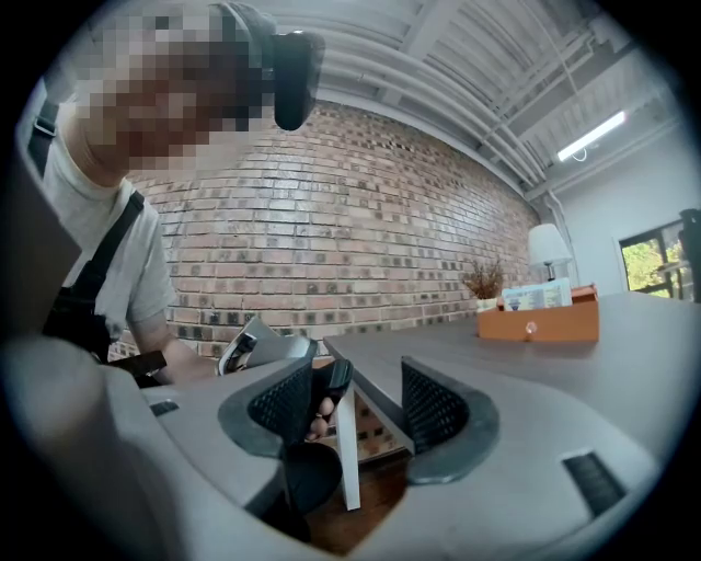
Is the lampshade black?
No, the lampshade is white.

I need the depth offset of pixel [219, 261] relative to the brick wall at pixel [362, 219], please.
About -8.4 inches

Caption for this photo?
A fisheye view past gripper jaws shows a person beside a table in a brick-walled room.

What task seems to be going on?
A person seems to be handling or demonstrating with gripper equipment beside a table, though the exact task isn't clear.

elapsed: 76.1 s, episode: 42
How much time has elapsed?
The elapsed time is 76.1 s.

